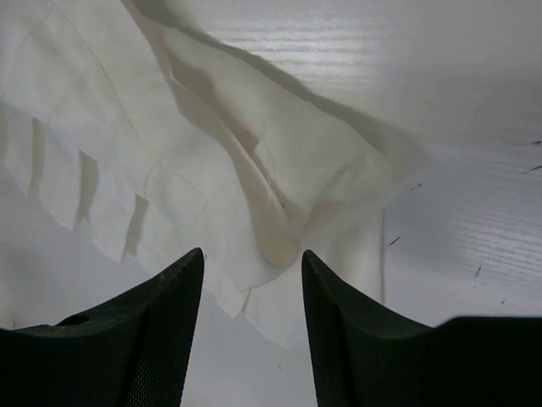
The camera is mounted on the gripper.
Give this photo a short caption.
Crumpled fabric below an open gripper
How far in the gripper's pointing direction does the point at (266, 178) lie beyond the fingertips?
around 4.7 centimeters
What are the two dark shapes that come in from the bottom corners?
They are the two fingers of the gripper.
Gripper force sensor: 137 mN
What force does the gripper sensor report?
137 mN
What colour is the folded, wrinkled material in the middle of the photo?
Off-white or cream
